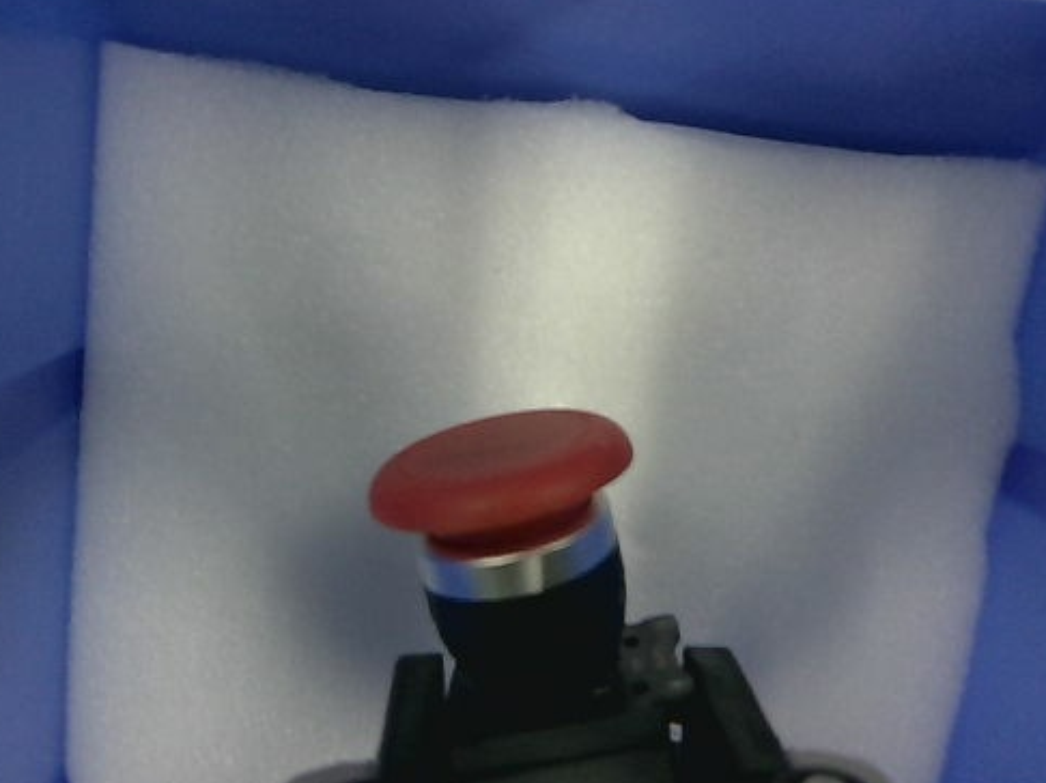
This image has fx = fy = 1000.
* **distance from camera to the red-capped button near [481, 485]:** 13cm.
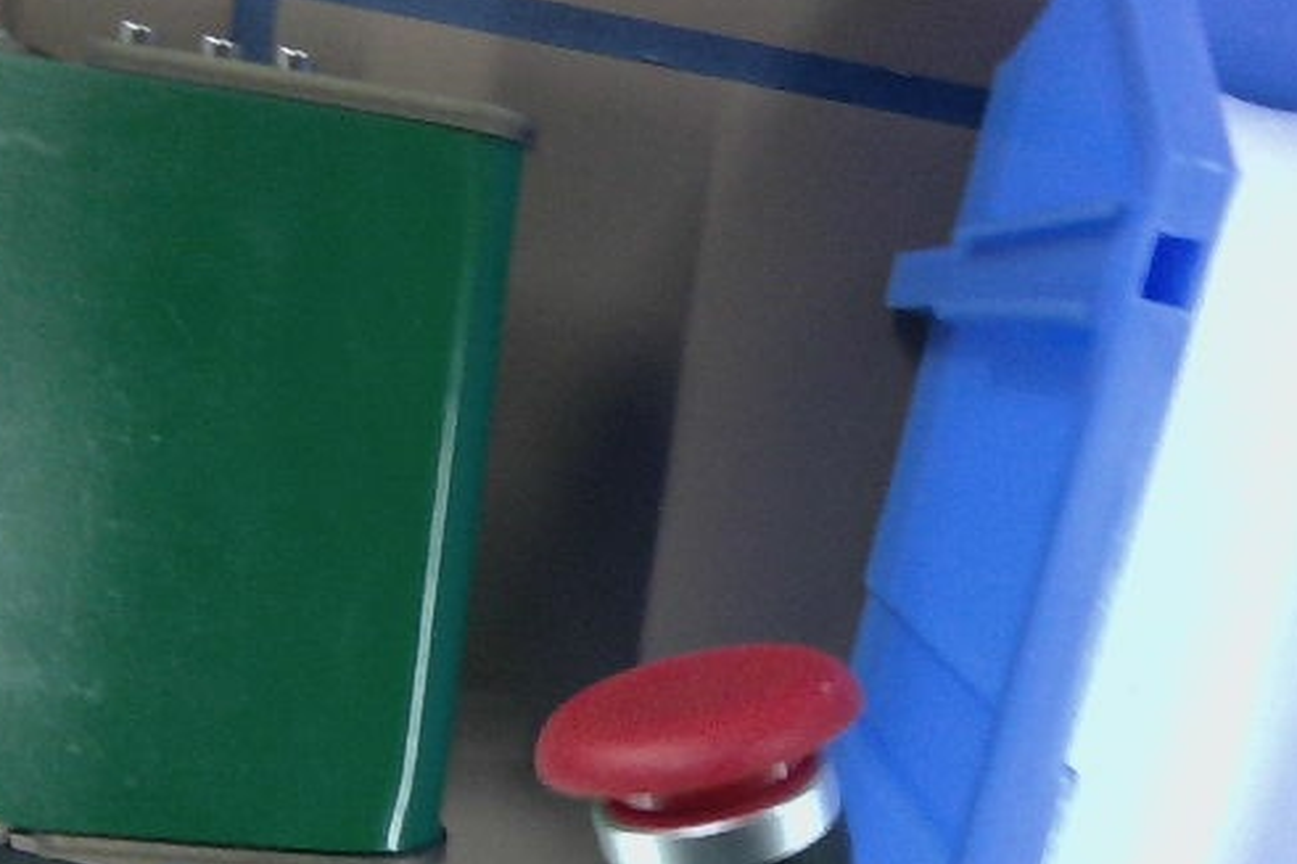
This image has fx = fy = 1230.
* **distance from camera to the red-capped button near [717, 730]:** 14cm.
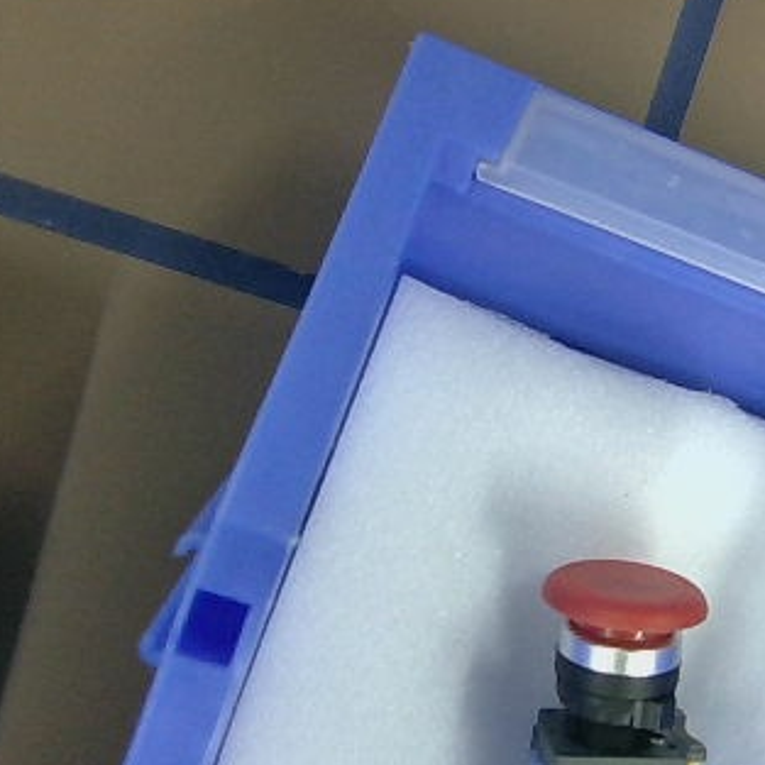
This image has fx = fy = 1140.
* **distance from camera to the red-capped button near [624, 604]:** 25cm.
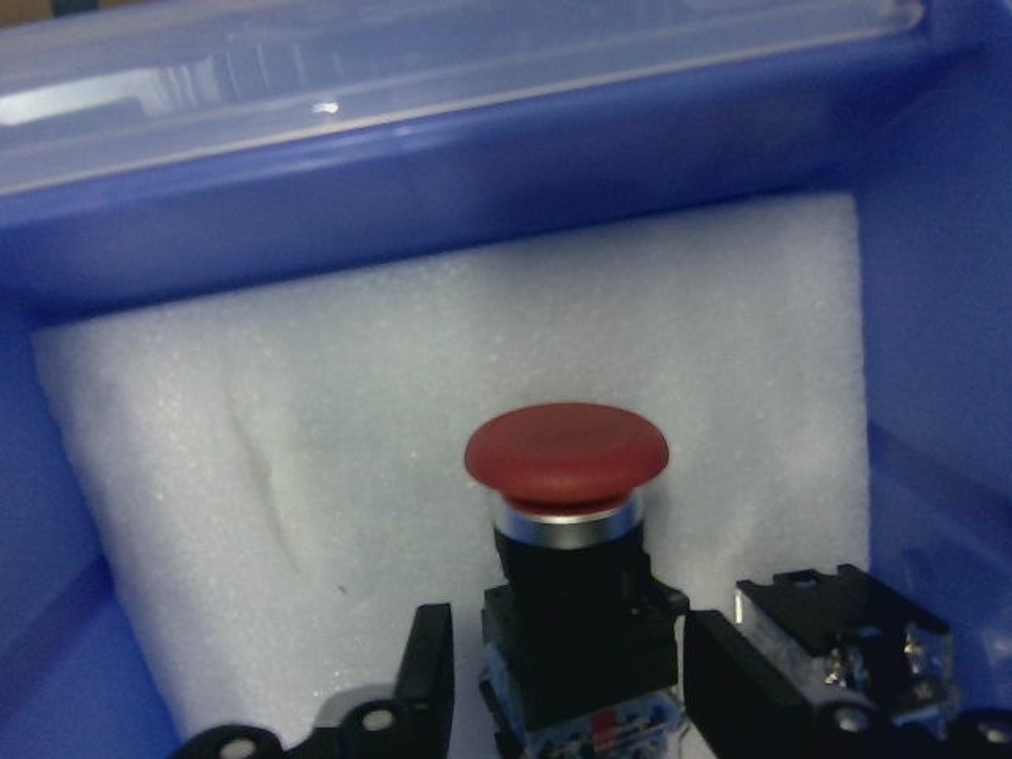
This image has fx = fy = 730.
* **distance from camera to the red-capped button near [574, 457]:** 14cm.
